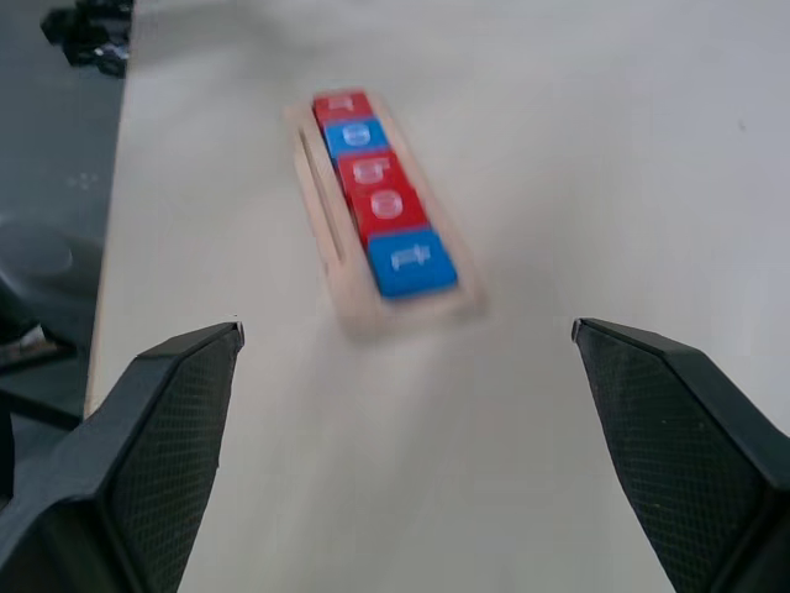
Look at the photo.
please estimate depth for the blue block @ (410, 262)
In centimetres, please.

Estimated at 22 centimetres.

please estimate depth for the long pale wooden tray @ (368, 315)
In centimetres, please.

Estimated at 20 centimetres.

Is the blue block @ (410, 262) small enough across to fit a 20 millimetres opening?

No

